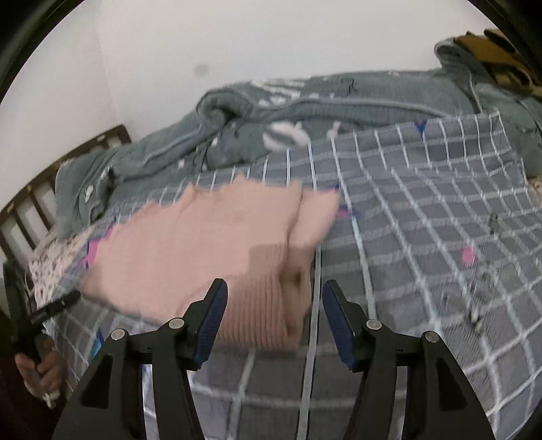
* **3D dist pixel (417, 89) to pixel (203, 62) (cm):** 81.2
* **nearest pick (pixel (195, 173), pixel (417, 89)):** pixel (417, 89)
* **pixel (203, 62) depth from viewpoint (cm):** 63.3
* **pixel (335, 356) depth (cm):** 11.1
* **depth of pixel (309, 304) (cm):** 15.2
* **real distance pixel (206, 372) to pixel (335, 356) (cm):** 9.2
